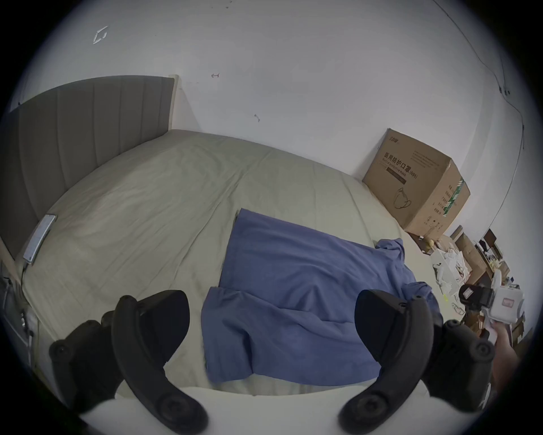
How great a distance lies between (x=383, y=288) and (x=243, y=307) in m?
0.349

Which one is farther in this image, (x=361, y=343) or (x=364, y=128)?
(x=364, y=128)

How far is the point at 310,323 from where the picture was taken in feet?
0.727

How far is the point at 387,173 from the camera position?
904 millimetres

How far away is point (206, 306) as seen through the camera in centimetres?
20.5

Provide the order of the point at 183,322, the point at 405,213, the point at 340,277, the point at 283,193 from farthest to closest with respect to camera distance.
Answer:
the point at 405,213, the point at 283,193, the point at 340,277, the point at 183,322

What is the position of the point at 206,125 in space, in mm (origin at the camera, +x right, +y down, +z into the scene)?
(-429, -612, 892)

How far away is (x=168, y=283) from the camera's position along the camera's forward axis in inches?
8.30

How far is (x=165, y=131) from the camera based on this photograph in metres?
0.782

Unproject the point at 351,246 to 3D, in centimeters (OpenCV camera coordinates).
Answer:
(22.6, 7.9, 41.4)

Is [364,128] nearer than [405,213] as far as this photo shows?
No

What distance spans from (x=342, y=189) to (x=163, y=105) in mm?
1130

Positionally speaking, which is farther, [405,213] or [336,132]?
[336,132]

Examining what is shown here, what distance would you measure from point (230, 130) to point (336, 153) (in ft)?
2.468

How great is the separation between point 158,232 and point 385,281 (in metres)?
0.566

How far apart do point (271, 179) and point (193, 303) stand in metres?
0.495

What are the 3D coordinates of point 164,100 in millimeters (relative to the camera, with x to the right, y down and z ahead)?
(-627, -687, 633)

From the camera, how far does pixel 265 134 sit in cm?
95.8

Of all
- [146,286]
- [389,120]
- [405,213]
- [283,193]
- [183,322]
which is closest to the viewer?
[183,322]

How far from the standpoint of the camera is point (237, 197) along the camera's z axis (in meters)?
0.444

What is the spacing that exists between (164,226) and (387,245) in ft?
2.069

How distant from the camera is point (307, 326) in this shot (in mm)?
218

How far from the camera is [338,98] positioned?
0.790m
